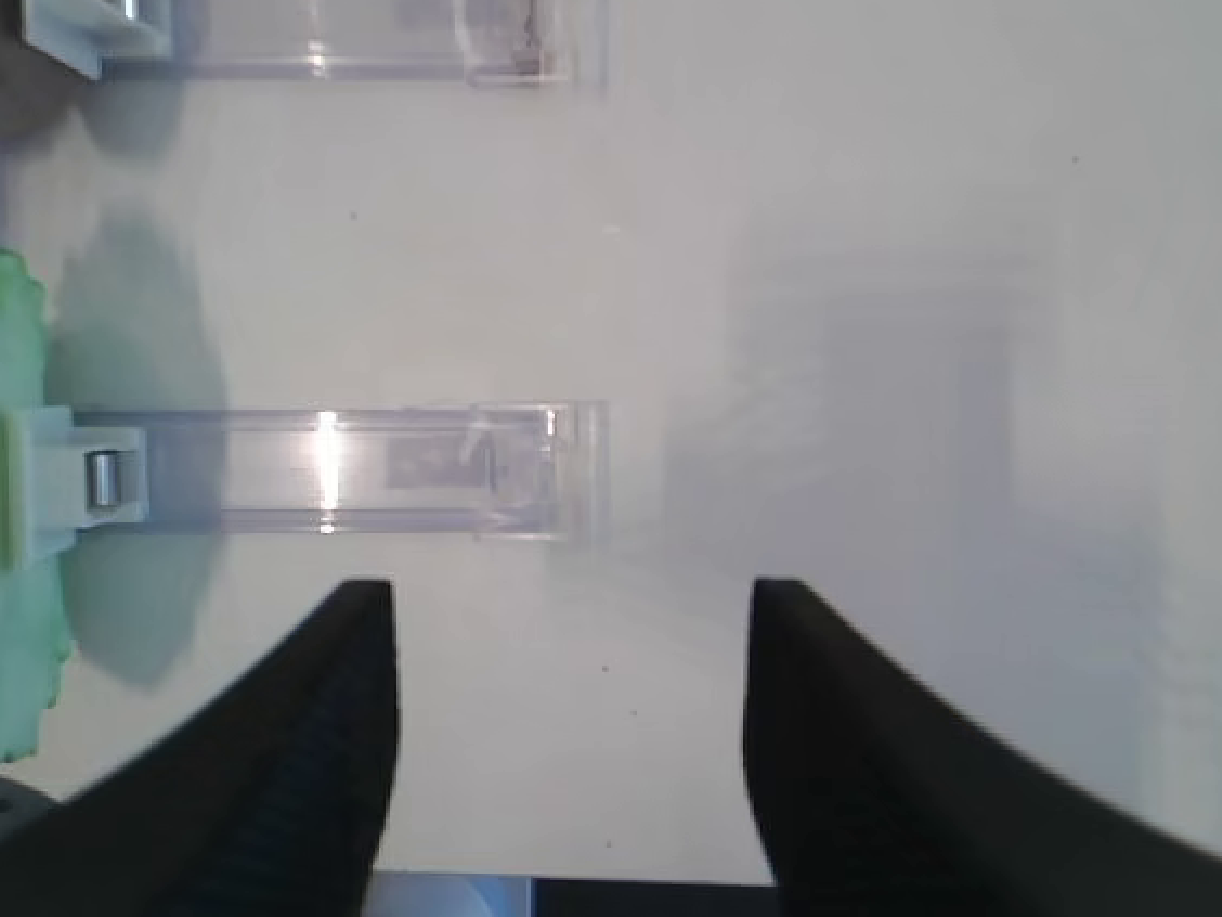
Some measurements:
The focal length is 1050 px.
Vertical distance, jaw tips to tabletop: 6.9 inches
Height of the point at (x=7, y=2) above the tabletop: 2.0 inches
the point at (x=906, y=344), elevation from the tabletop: 0.0 inches
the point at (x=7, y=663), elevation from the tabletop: 2.1 inches
